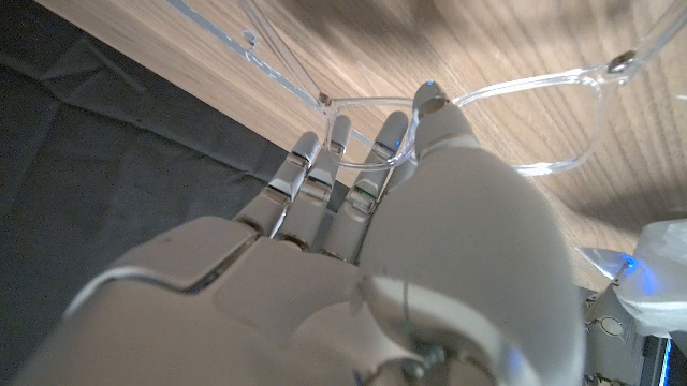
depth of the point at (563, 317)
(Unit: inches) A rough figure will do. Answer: 2 inches
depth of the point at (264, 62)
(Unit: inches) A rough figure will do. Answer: 9 inches
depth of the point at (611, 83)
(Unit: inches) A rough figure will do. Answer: 5 inches
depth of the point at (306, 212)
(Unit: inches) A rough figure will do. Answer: 5 inches
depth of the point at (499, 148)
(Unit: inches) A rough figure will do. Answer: 8 inches
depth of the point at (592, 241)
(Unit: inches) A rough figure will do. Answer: 13 inches
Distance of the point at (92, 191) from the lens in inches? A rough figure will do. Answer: 15 inches
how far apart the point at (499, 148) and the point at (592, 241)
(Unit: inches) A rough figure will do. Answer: 9 inches
